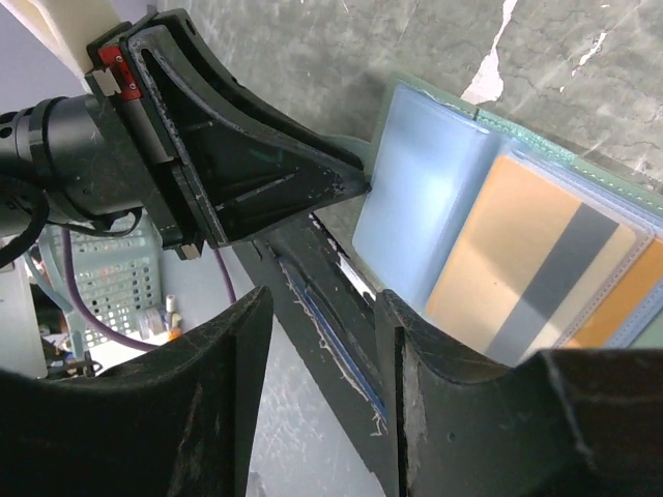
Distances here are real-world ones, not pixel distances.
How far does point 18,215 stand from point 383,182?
17.5 cm

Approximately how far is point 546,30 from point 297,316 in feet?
0.820

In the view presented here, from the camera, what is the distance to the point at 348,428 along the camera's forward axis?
0.292 m

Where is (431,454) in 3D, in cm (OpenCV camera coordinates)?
(1.4, 3.1, 6.1)

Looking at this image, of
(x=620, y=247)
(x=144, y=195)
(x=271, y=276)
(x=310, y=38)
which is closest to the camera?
(x=620, y=247)

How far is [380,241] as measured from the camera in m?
0.223

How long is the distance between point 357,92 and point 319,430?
26.4cm

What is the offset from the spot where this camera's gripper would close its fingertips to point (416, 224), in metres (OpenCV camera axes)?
(0.041, -0.027, 0.047)

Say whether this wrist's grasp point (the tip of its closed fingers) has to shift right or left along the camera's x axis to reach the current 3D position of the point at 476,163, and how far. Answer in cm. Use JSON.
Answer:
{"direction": "right", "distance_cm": 5.8}

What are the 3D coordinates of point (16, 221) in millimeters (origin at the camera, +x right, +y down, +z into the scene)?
(-151, -11, 188)

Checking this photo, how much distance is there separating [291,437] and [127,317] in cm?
55.5

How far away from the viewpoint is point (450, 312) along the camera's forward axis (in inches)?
7.41

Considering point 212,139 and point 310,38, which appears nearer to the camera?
point 212,139

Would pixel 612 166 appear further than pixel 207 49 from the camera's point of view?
No

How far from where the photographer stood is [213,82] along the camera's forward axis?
19.2cm

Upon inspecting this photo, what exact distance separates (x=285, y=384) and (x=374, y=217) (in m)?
0.225

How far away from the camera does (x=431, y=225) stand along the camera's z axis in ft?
0.620

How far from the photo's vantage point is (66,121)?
7.09 inches

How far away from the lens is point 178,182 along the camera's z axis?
0.619 ft

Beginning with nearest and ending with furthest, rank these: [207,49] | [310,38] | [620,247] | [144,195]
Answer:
[620,247] < [144,195] < [207,49] < [310,38]

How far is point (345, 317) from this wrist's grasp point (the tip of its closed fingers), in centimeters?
13.3

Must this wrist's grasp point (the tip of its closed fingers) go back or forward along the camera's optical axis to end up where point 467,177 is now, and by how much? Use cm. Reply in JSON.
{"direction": "forward", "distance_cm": 1.9}

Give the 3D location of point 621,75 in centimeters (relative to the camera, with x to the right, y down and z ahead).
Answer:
(8.8, -5.3, 12.6)

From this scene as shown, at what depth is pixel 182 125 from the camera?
0.175m

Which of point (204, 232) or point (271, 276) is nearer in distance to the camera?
point (204, 232)

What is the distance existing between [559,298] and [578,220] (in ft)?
0.095

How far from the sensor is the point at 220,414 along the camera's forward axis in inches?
3.01
